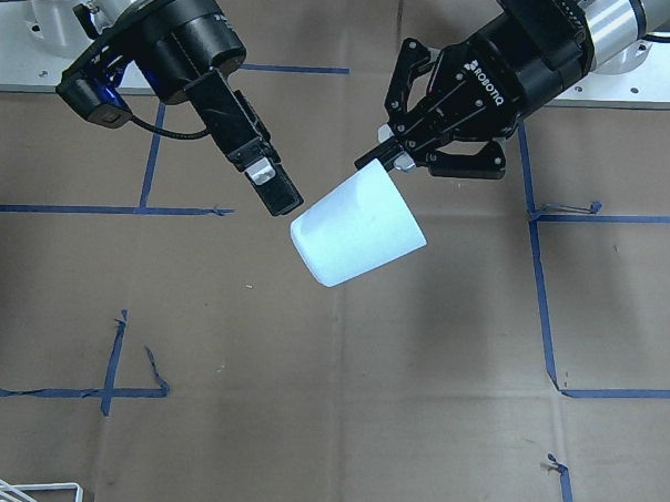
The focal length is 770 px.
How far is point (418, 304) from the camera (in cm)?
91.1
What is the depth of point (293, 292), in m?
0.912
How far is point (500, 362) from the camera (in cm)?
87.8
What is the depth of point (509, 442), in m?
0.835
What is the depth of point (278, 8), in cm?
114.7
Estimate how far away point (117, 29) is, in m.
0.548
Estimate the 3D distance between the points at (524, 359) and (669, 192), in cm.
32.3
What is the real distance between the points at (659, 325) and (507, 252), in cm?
19.9
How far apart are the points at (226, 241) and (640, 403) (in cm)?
52.2
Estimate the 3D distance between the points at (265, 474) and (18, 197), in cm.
47.7
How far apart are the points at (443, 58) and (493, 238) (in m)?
0.400
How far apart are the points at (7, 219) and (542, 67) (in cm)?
70.4
